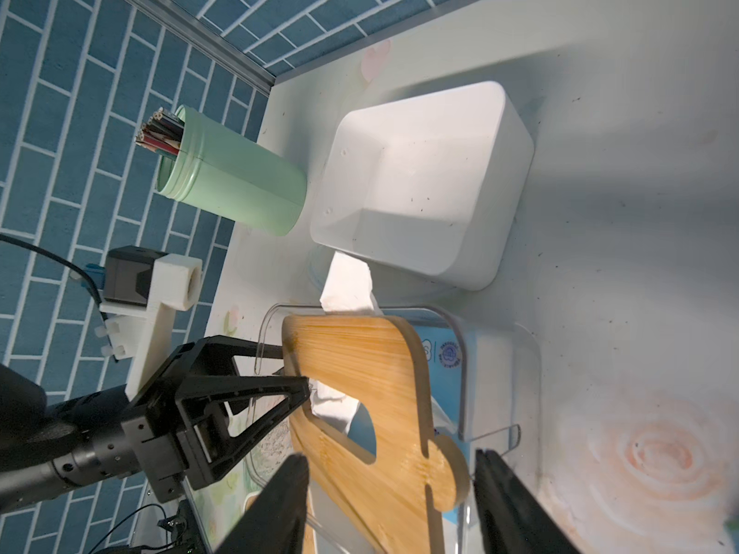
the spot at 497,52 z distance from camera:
28.7 cm
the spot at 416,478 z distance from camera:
12.4 cm
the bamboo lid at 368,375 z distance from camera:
15.2 cm
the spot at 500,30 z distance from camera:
29.1 cm
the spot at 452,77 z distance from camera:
31.9 cm
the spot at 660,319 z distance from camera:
17.0 cm
